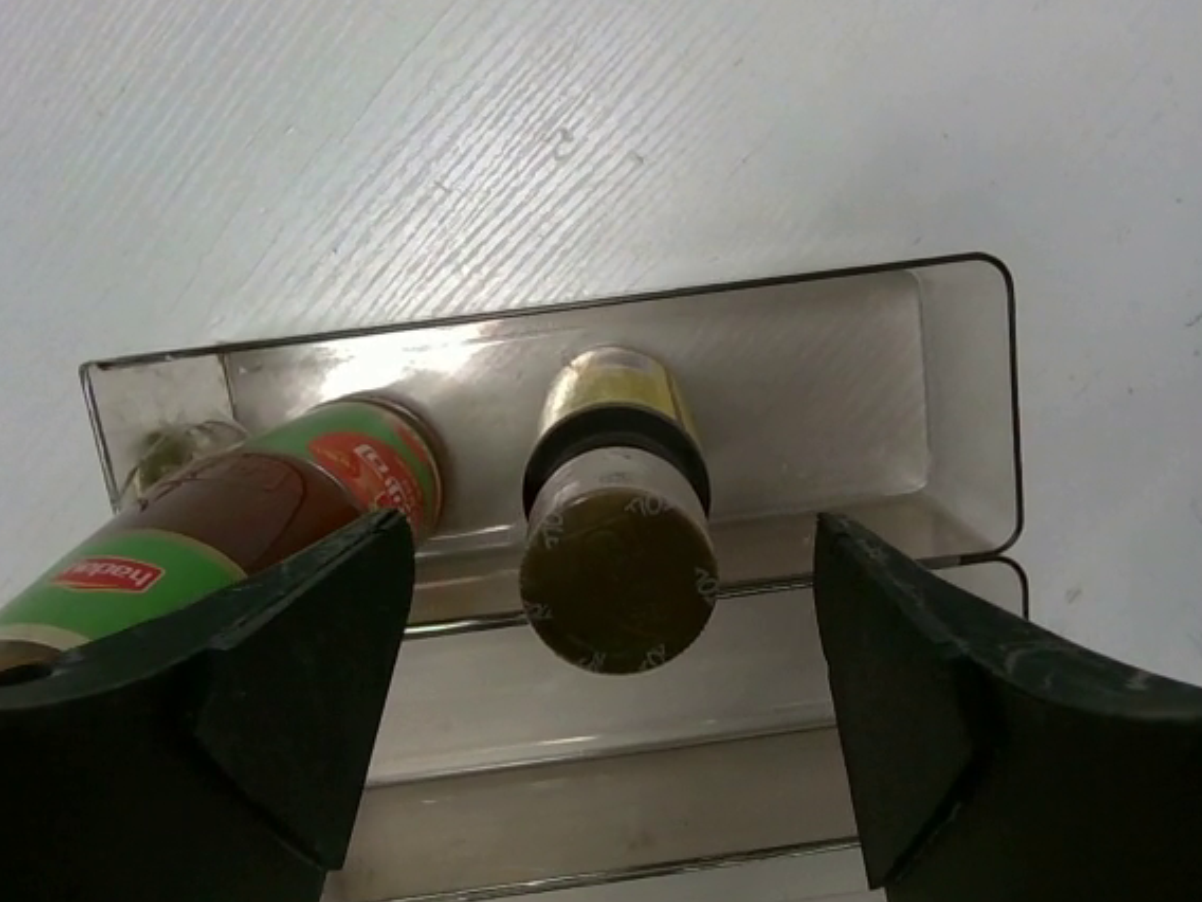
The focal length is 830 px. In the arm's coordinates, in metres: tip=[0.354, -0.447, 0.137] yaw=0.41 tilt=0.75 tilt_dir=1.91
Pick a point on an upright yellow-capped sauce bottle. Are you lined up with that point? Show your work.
Upright yellow-capped sauce bottle: pixel (618, 566)
Spot straight below the gripper: (610, 528)
Offset right in the image ~ 0.000 m
Offset up in the image ~ 0.003 m
Image right, in the arm's axes = (cos(yaw), sin(yaw)) = (cos(0.41), sin(0.41)) = (0.917, 0.399)
Image up, in the arm's axes = (-sin(yaw), cos(yaw)) = (-0.399, 0.917)
Move = offset right * image right + offset up * image up = 0.000 * (0.917, 0.399) + 0.003 * (-0.399, 0.917) = (-0.001, 0.003) m
Target = tip + move = (0.354, -0.447) + (-0.001, 0.003) = (0.353, -0.444) m
Length of the move = sqrt((-0.001)**2 + 0.003**2) = 0.003 m
Lined up (within 0.02 m)? 0.003 < 0.02, so yes
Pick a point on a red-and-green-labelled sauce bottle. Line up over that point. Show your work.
Red-and-green-labelled sauce bottle: pixel (233, 513)
Spot straight below the gripper: (610, 528)
Offset right in the image ~ -0.069 m
Offset up in the image ~ 0.003 m
Image right, in the arm's axes = (cos(yaw), sin(yaw)) = (cos(0.41), sin(0.41)) = (0.917, 0.399)
Image up, in the arm's axes = (-sin(yaw), cos(yaw)) = (-0.399, 0.917)
Move = offset right * image right + offset up * image up = -0.069 * (0.917, 0.399) + 0.003 * (-0.399, 0.917) = (-0.064, -0.025) m
Target = tip + move = (0.354, -0.447) + (-0.064, -0.025) = (0.290, -0.472) m
Length of the move = sqrt((-0.064)**2 + (-0.025)**2) = 0.069 m
Already lined up (within 0.02 m)? 0.069 >= 0.02, so no
